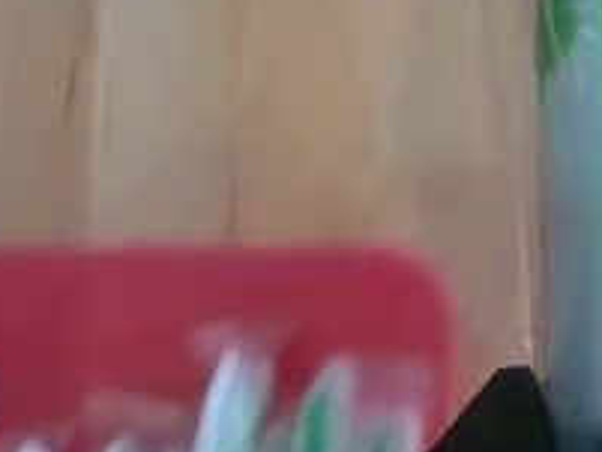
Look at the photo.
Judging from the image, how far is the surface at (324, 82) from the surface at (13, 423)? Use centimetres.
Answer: 14.0
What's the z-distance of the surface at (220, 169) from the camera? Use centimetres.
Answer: 32.2
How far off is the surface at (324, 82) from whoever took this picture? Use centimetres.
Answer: 32.1
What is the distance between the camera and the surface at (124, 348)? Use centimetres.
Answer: 31.1
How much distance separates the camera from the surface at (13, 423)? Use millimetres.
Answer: 310
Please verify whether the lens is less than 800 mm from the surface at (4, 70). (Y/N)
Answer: Y
